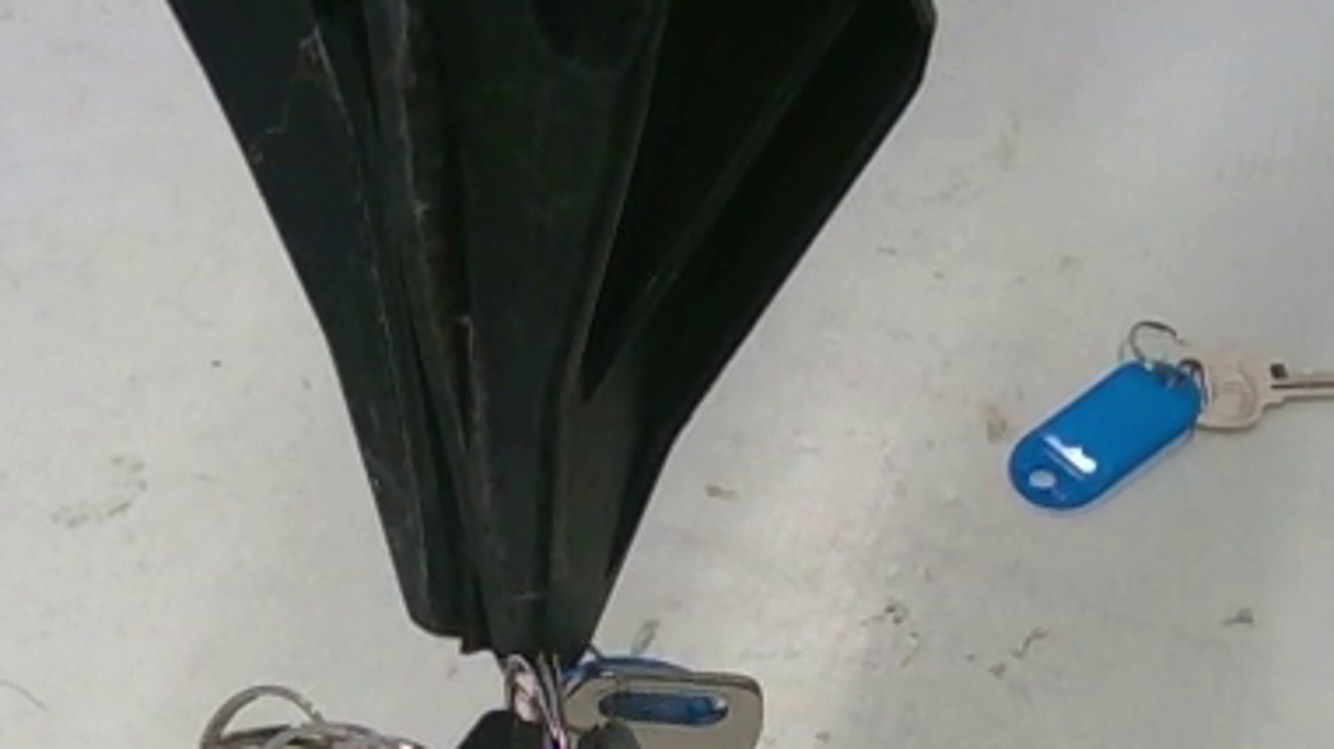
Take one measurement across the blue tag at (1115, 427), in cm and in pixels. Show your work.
Actual size: about 5.0 cm
Opposite edges: (1020, 495), (1192, 374)
Apparent size = sqrt((1192 - 1020)^2 + (495 - 374)^2) = 210 px
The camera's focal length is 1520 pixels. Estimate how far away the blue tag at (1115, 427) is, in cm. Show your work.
Distance = focal length * actual size / apparent size = 1520 * 5.0 / 210 = 36.2 cm
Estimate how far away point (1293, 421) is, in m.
0.339
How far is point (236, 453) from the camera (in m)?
0.380
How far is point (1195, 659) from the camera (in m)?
0.310
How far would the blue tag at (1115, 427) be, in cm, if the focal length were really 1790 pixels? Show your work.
Distance = focal length * actual size / apparent size = 1790 * 5.0 / 210 = 42.6 cm
